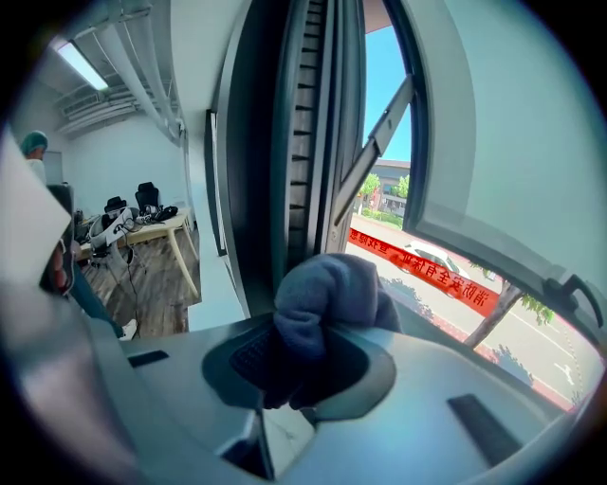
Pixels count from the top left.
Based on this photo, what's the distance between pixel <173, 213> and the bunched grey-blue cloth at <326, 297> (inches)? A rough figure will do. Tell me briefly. It's about 71 in.
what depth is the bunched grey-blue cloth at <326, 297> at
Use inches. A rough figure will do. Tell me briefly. Maybe 3 in.
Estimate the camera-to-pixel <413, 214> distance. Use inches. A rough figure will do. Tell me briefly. It's roughly 10 in from the lens.
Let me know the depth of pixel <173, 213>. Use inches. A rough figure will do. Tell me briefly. Pixel <173, 213> sits about 46 in away.
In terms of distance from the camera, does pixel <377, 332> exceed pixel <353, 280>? No.
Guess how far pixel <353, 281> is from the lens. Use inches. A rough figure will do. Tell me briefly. The camera is 4 in from pixel <353, 281>.
